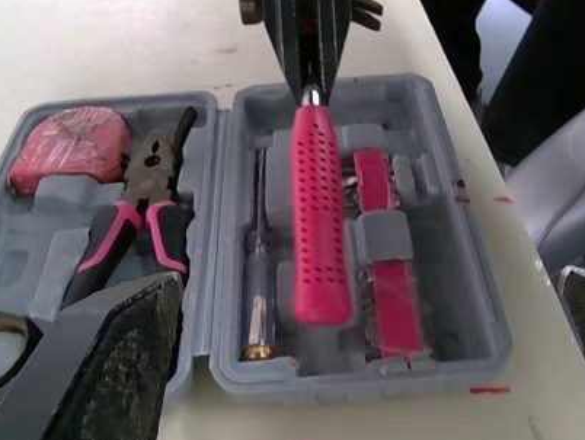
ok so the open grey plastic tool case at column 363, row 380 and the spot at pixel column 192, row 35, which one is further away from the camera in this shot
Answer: The spot at pixel column 192, row 35.
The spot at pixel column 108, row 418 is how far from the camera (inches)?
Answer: 2.7 inches.
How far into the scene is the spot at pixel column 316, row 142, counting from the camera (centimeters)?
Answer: 25.1 centimeters.
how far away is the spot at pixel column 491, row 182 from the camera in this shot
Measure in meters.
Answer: 0.291 meters.
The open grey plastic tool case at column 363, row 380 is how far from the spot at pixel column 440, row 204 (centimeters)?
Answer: 10.1 centimeters.
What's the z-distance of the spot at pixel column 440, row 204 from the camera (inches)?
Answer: 10.4 inches.
